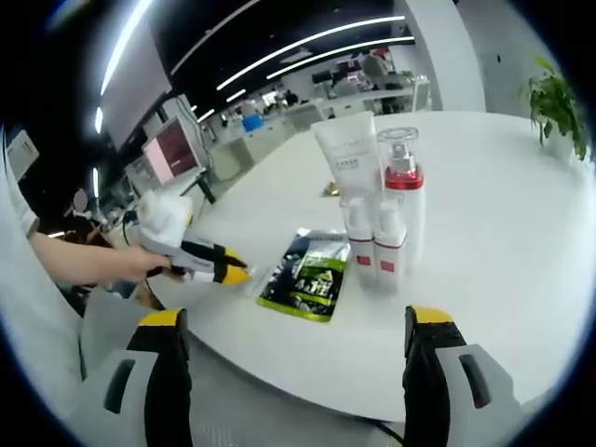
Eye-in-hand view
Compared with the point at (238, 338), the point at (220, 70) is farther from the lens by 319.6 centimeters.
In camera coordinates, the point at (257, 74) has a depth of 366.7 centimeters.
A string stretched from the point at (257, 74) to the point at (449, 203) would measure 506.8 centimeters.
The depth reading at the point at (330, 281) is 25.1 centimeters.
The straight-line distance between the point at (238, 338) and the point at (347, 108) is 247.1 centimeters.
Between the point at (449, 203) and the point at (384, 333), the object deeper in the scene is the point at (449, 203).
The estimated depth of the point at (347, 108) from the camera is 202.0 centimeters.
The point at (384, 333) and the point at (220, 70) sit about 537.5 centimeters from each other.
